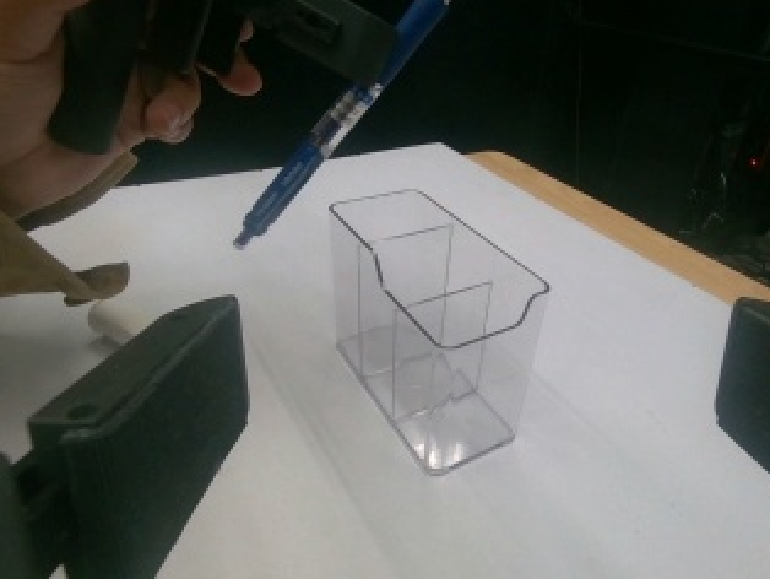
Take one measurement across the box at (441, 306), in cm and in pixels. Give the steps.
Real size ≈ 14.9 cm
Edge pixels: (437, 205), (449, 469)
Apparent size = √((449 − 437)² + (469 − 205)²) = 264 px
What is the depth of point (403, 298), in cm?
32.0
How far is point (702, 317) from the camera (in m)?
0.41
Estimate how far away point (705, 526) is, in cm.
26.1
